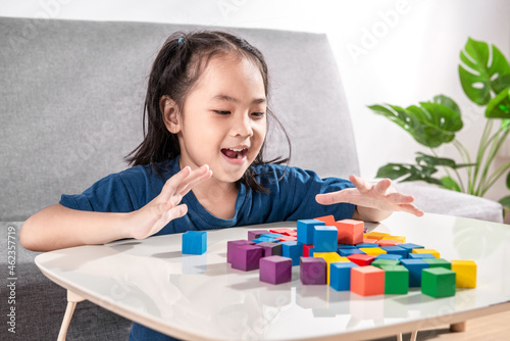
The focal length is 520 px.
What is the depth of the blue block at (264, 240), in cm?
89.0
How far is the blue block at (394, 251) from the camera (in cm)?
80.7
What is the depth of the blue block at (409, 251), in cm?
83.5
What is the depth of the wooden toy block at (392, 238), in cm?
93.0
